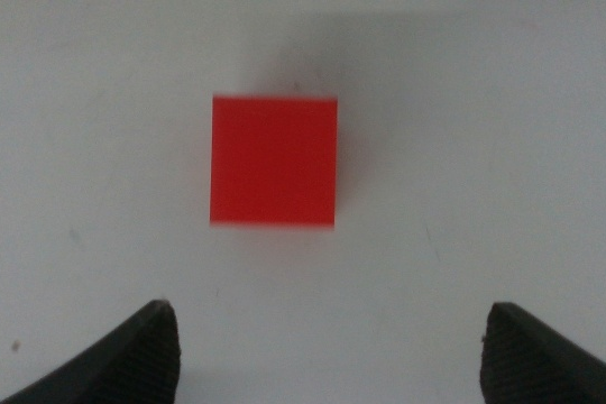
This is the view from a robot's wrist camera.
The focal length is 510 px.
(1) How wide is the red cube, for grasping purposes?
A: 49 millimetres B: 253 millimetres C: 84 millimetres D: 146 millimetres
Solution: A
